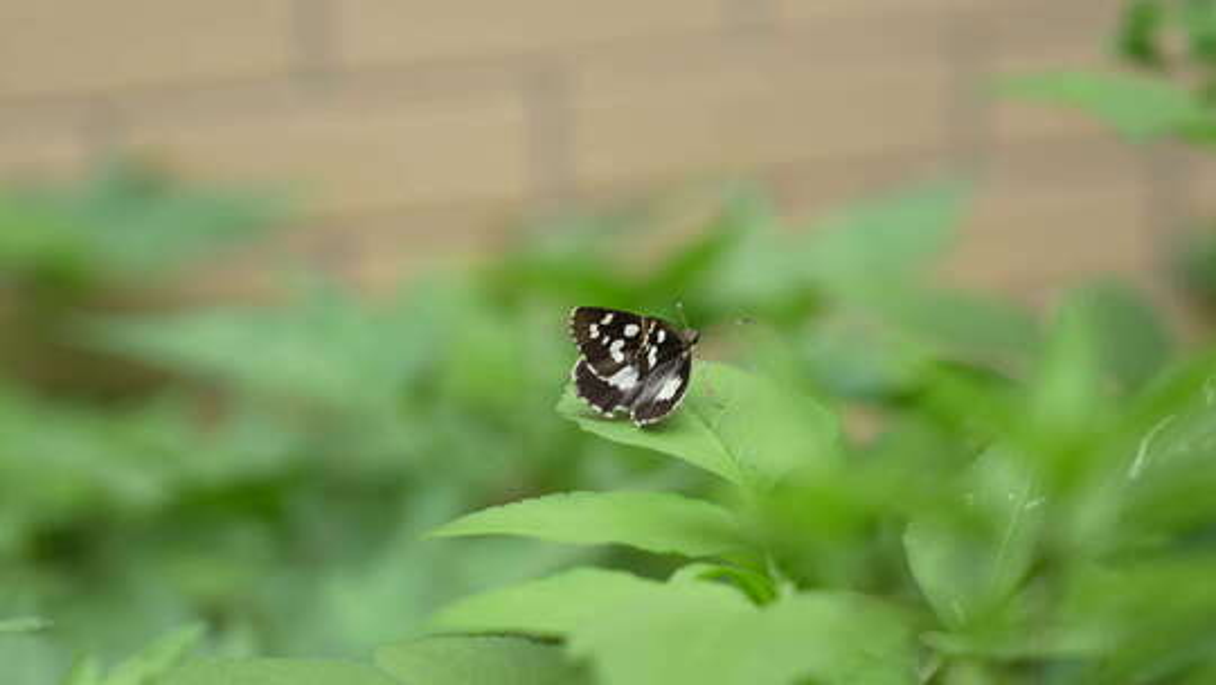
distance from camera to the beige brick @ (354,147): 5.0ft.
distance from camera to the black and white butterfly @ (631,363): 1.9ft.
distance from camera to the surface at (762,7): 5.0ft.
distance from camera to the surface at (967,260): 5.3ft.
